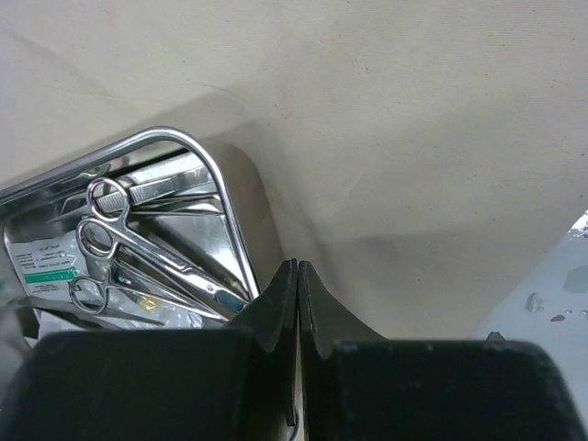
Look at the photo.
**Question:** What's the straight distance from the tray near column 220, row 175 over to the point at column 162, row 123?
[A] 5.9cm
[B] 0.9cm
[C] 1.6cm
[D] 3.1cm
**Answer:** A

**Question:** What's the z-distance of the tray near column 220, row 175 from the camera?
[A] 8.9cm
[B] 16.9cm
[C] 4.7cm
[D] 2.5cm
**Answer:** B

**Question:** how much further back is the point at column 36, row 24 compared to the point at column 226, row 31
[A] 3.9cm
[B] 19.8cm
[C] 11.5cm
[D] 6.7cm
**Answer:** A

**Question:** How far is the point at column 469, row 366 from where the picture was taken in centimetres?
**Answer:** 3.2cm

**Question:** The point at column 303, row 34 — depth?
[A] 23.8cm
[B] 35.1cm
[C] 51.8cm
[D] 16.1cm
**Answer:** D

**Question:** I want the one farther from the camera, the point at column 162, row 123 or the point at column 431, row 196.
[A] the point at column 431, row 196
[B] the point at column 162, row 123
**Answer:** B

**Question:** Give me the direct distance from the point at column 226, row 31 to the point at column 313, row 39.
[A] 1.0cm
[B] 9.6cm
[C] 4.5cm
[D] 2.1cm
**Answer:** C

